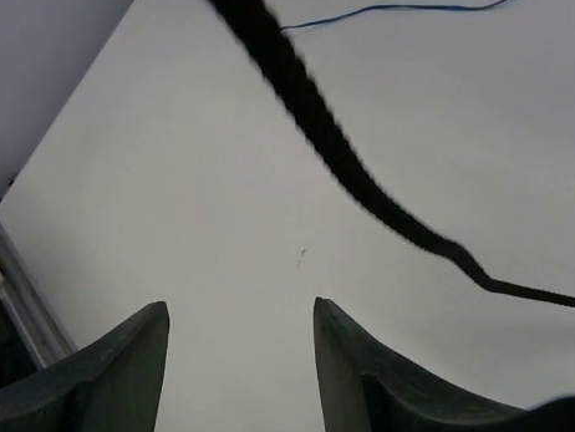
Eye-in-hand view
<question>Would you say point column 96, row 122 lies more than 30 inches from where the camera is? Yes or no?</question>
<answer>no</answer>
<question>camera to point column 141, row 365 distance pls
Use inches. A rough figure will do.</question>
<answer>4</answer>
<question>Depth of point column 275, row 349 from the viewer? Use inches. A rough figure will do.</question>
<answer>13</answer>
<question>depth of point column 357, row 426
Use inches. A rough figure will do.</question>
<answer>3</answer>
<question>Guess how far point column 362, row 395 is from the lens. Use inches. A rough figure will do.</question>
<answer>3</answer>
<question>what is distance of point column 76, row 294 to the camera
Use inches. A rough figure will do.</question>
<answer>18</answer>
